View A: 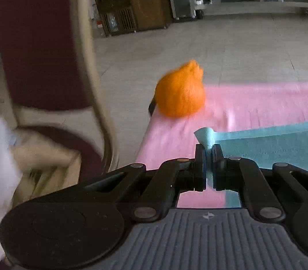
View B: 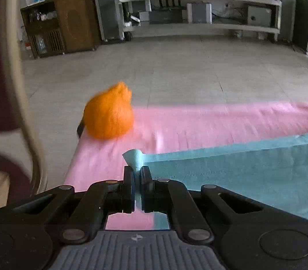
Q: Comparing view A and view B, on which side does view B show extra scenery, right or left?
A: right
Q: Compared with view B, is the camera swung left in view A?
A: yes
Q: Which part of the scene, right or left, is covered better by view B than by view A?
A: right
